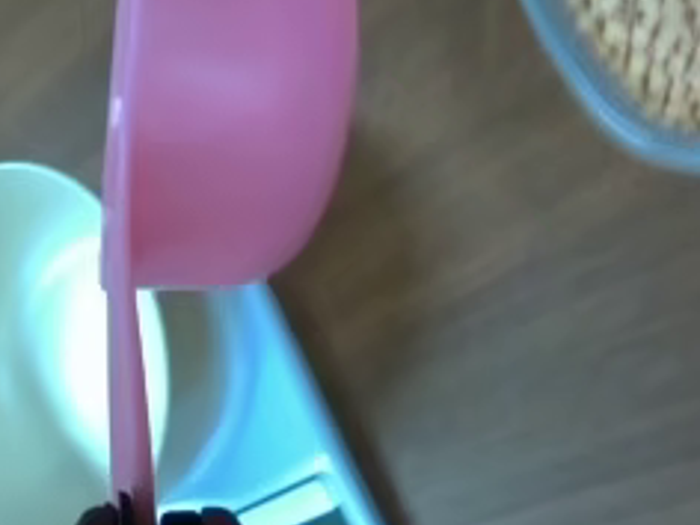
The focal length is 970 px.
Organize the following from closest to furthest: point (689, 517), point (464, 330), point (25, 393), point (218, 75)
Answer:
1. point (218, 75)
2. point (689, 517)
3. point (464, 330)
4. point (25, 393)

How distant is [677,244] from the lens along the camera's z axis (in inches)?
14.31

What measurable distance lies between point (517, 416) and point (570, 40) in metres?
0.152

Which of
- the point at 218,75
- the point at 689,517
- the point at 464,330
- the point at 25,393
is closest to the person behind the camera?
the point at 218,75

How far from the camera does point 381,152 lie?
0.414 m

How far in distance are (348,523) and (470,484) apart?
1.99 inches

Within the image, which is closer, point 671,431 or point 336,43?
point 336,43

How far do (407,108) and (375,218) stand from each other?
48 mm

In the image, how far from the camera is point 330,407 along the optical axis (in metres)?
0.426

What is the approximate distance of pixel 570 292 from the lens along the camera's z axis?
14.96 inches

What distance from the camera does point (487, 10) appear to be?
392mm

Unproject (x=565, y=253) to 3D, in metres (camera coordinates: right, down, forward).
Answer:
(0.077, -0.004, 0.381)

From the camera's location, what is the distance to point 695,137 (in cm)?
29.1

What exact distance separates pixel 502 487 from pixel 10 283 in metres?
0.234

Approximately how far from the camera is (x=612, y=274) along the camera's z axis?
373 millimetres

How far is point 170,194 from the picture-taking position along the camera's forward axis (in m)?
0.122

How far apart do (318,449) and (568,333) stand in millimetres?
108

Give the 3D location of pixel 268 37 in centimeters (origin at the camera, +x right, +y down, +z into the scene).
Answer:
(-1.0, -2.9, 12.1)

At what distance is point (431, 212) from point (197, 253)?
0.280 metres

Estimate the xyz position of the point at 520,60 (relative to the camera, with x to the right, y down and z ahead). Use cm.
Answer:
(6.4, -7.9, 38.7)

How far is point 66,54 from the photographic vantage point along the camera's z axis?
0.496 meters

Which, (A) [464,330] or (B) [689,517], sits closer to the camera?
(B) [689,517]

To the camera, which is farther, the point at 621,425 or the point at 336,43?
the point at 621,425
